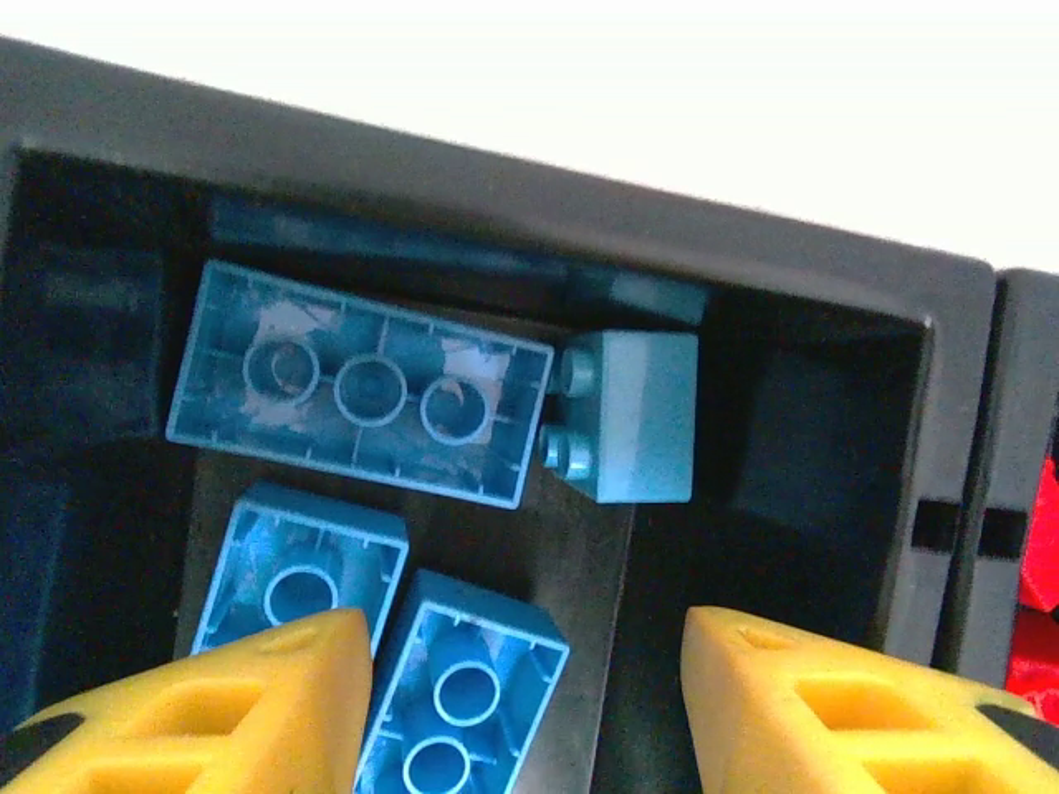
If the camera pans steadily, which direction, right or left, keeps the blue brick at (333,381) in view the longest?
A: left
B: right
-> A
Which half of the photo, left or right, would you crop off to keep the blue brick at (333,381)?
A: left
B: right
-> B
